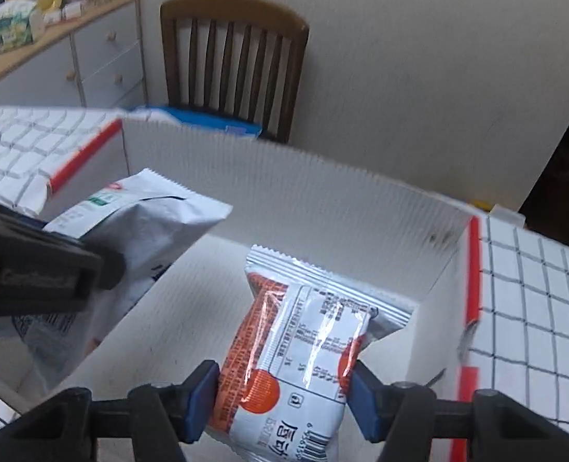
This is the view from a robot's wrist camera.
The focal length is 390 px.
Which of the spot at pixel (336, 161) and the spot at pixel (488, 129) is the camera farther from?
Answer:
spot at pixel (336, 161)
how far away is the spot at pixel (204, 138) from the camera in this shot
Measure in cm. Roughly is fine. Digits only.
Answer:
28
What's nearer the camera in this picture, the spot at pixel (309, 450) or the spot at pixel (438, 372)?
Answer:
spot at pixel (309, 450)
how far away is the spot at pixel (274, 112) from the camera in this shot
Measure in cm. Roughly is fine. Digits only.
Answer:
106
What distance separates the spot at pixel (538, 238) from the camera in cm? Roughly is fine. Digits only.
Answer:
40
